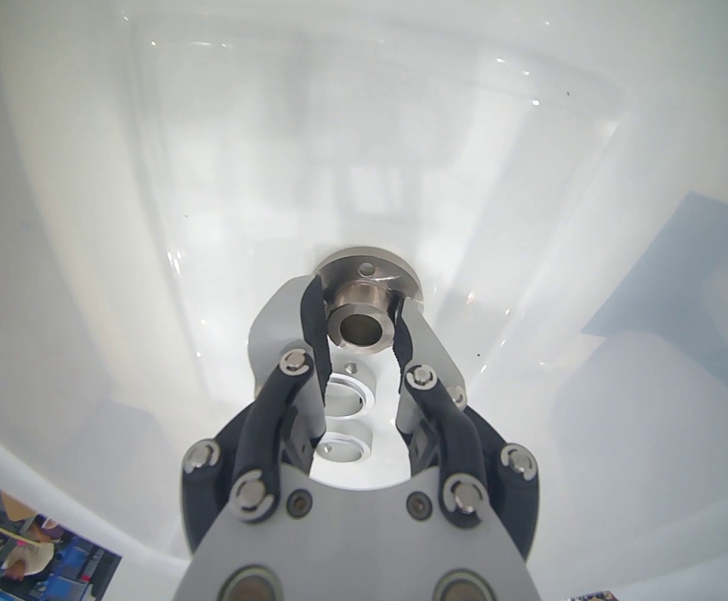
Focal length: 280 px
Question: What's the camera's distance to the flanged metal bushing @ <369, 286>? (in centimeters) Digits only.
Answer: 12.4

Question: distance the flanged metal bushing @ <369, 286> and the surface at <583, 80>
(in centimeters) Digits only.
Answer: 10.0

Question: How far is the surface at <626, 376> located from the surface at <298, 518>? (in centimeters) Digits only.
Answer: 25.1

Question: distance from the surface at <131, 68> to the surface at <173, 284>? (in centimeters) Digits only.
Answer: 9.4

Question: Distance between the surface at <94, 515> and the surface at <628, 98> please
(in centimeters) Digits only.
Answer: 26.5

Question: Camera distance of the surface at <626, 376>? (in centimeters) Digits only.
Answer: 19.7

